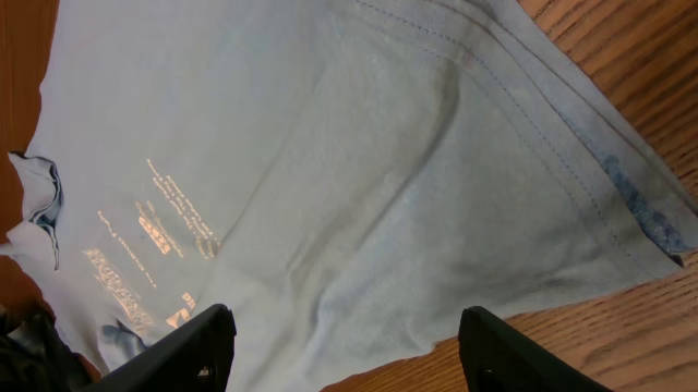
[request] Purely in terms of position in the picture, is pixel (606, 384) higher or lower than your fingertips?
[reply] lower
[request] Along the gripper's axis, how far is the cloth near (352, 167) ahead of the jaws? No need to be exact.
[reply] ~11 cm
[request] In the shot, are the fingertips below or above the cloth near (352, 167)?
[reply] below
